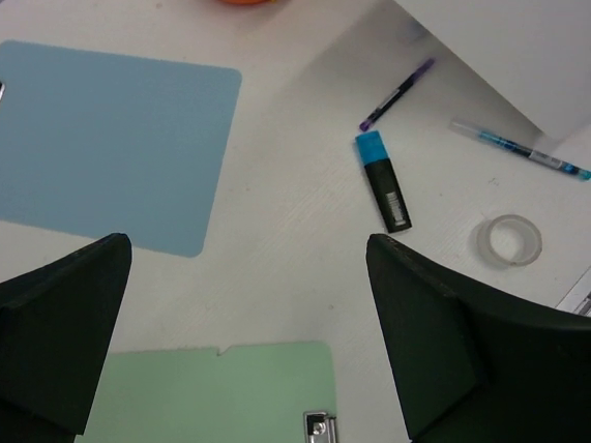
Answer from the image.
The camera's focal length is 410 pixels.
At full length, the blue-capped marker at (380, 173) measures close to 4in.
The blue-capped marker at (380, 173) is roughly 1in across.
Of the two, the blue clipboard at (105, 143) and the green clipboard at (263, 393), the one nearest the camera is the green clipboard.
